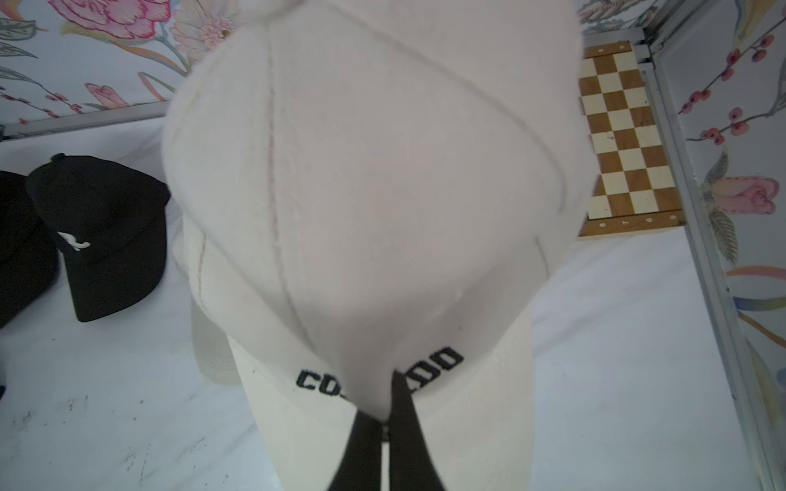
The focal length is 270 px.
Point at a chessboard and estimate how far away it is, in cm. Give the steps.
Pixel: (620, 136)
Opposite edges: (611, 43), (632, 230)
Size in the image = √((632 - 611)² + (230 - 43)²) = 188 px
Real size ≈ 23.8 cm
Distance = focal length · real size / size in the image = 270 · 23.8 / 188 = 34.2 cm
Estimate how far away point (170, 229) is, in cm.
43.0
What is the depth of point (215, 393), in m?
0.377
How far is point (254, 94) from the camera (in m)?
0.065
